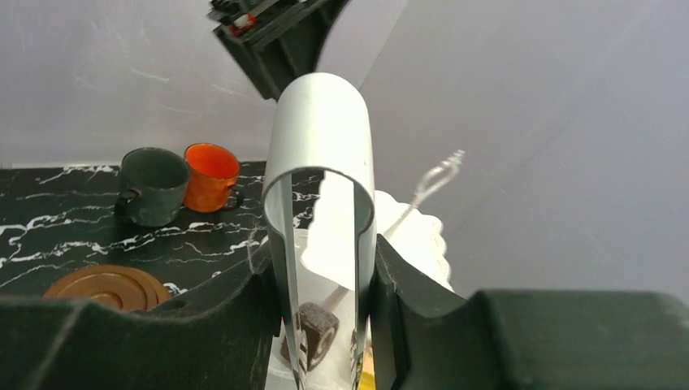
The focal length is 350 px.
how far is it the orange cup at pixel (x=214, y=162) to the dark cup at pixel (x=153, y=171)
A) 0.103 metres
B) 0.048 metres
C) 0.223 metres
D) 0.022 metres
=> A) 0.103 metres
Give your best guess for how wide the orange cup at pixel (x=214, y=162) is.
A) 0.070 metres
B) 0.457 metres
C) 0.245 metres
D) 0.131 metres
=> A) 0.070 metres
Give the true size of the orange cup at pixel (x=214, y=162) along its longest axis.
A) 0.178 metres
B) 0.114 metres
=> B) 0.114 metres
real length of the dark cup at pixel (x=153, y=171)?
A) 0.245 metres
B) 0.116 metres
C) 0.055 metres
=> B) 0.116 metres
